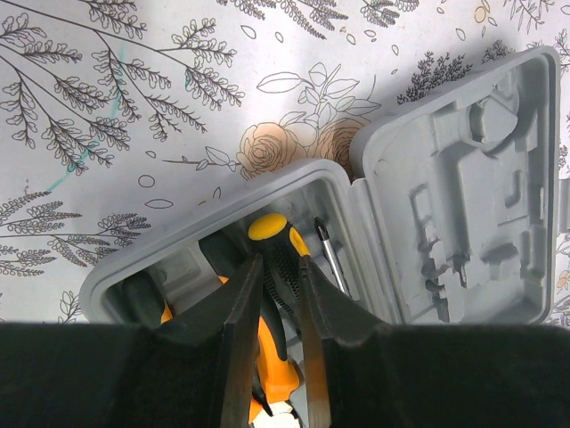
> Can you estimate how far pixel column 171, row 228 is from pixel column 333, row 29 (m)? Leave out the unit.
0.111
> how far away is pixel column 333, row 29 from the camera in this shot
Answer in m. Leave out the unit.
0.152
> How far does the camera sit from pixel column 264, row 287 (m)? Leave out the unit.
0.158
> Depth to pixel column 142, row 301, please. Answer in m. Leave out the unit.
0.141
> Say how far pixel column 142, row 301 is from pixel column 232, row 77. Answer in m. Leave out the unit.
0.100
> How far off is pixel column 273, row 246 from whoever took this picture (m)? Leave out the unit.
0.146
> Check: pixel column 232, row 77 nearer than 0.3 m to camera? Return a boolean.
true
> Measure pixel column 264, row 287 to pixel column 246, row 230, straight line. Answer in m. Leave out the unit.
0.027
